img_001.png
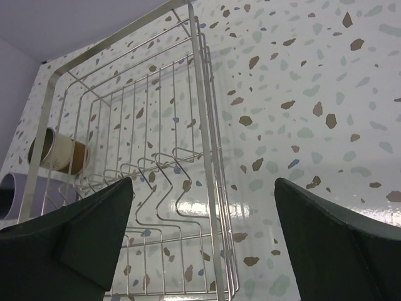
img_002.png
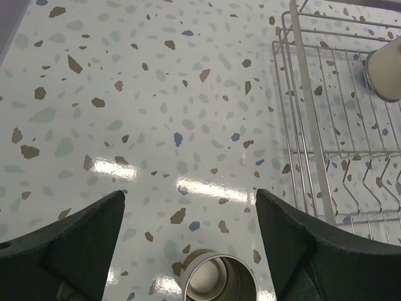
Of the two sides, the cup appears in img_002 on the right.
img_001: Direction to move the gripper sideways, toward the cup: left.
